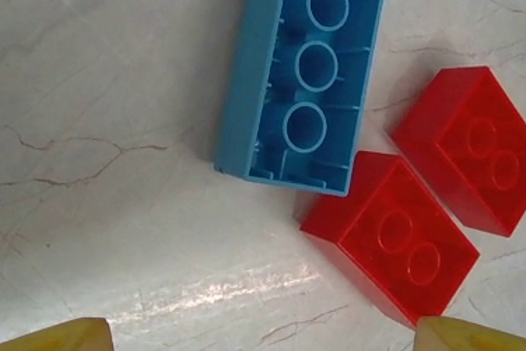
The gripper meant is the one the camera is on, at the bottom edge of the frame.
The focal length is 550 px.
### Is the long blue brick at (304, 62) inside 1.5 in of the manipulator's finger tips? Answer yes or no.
No

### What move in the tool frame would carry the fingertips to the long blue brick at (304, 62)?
0.5 in right, 1.0 in up, 2.9 in forward

